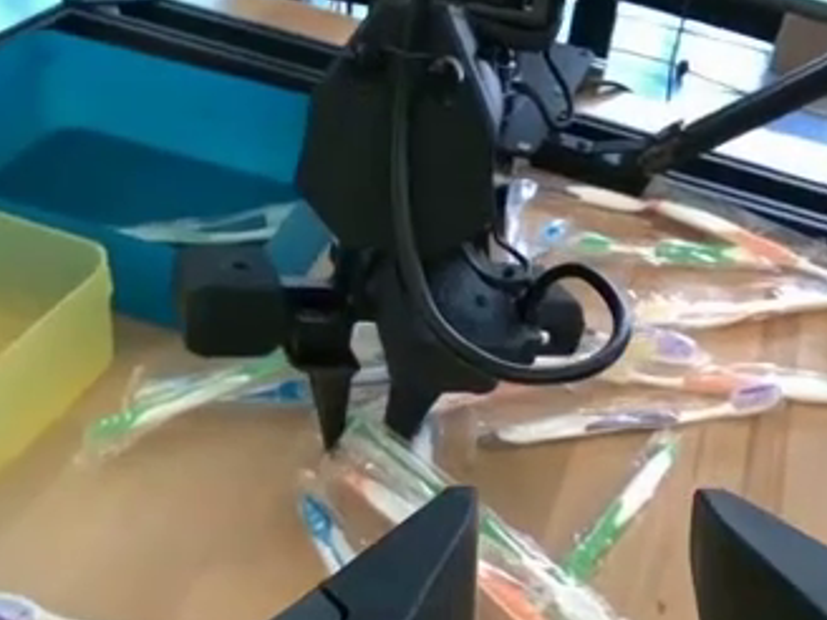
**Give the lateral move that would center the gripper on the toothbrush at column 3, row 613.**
left 220 millimeters

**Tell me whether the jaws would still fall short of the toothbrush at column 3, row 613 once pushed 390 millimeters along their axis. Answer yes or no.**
no

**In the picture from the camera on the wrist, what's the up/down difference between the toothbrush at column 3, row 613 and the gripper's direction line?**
down 151 millimeters

